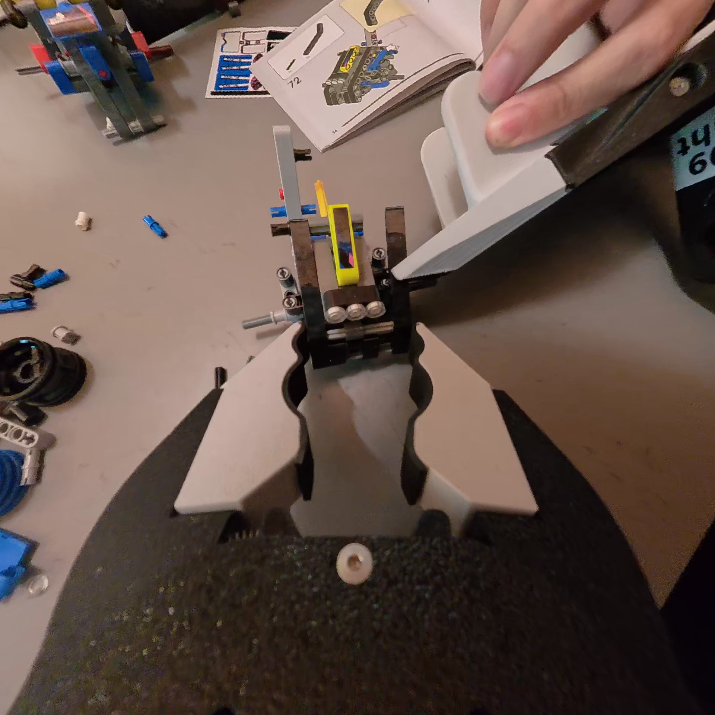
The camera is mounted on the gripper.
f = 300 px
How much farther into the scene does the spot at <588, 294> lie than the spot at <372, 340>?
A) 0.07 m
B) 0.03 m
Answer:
B
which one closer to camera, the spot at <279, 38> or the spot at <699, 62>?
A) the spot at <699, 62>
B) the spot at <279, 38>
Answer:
A
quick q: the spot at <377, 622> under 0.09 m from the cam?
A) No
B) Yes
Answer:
B
